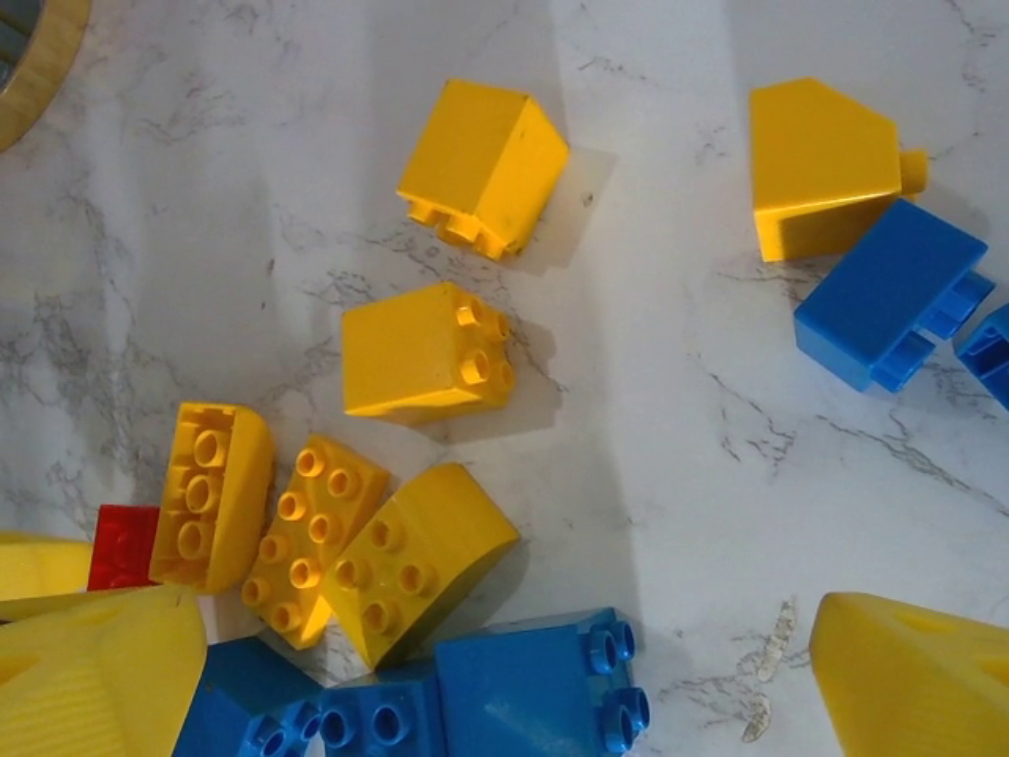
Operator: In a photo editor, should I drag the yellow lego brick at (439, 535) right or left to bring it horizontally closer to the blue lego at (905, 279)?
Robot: right
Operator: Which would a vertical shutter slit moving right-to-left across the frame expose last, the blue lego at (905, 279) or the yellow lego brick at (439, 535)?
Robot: the yellow lego brick
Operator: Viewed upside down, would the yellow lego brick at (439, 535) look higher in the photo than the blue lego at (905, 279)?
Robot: yes
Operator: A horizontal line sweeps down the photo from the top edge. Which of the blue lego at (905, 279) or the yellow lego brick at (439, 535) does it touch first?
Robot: the blue lego
